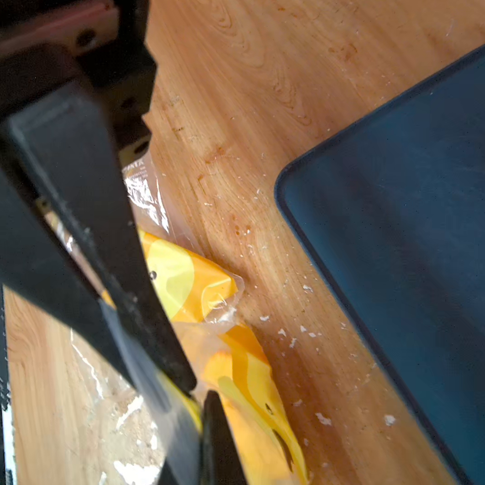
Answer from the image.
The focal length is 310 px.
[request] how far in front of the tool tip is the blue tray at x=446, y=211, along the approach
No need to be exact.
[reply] 18 cm
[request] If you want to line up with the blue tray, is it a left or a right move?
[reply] right
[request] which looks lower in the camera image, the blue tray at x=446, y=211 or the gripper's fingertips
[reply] the gripper's fingertips
